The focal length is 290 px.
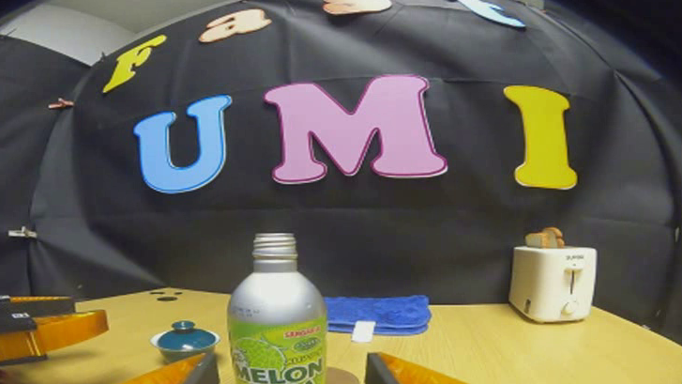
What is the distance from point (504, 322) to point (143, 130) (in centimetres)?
98.5

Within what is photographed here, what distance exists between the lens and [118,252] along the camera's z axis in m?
0.614

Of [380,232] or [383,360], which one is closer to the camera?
[383,360]

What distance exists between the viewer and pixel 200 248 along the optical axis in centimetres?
61.5

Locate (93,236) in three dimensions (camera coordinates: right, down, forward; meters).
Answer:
(-0.694, 0.085, 0.566)

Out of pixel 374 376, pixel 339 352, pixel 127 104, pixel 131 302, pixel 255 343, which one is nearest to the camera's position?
pixel 374 376

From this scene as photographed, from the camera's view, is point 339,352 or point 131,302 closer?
point 339,352

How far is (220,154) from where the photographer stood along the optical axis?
1.967ft

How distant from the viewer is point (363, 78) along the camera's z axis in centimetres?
58.2

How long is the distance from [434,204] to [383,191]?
0.112 metres

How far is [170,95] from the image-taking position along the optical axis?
24.93 inches

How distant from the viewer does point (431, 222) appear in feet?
1.858

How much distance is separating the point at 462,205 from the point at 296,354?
20.24 inches

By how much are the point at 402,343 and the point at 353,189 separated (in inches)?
13.51

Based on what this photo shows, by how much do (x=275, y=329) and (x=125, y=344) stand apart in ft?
1.096

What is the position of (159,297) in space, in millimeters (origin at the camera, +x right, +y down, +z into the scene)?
(-463, 281, 567)

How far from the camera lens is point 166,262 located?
62.7 cm

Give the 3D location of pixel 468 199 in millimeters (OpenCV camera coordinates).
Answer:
(274, 0, 561)

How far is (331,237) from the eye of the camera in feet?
1.917

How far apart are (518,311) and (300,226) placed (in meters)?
0.535

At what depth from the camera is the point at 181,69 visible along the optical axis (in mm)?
633

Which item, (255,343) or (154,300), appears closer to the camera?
(255,343)

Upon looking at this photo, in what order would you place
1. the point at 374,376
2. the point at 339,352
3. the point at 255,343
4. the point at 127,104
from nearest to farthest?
the point at 374,376 < the point at 255,343 < the point at 339,352 < the point at 127,104
